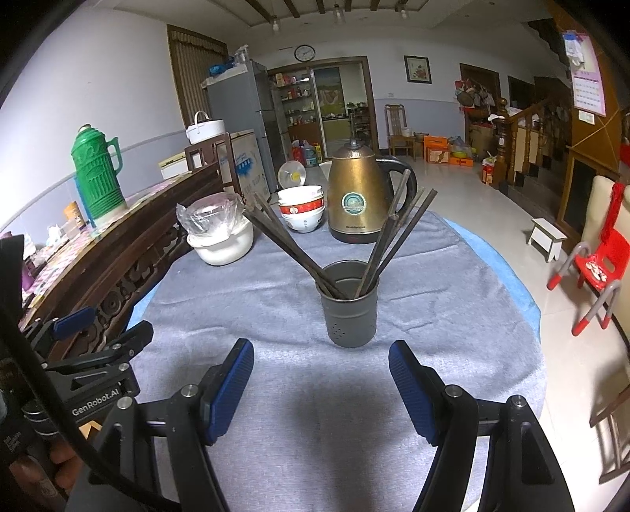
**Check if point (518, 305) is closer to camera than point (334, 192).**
Yes

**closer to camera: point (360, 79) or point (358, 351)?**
point (358, 351)

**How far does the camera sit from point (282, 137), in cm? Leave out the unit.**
313

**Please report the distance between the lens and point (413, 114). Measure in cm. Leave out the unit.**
346

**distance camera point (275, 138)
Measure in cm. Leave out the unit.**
283

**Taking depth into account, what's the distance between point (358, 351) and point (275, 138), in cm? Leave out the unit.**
326

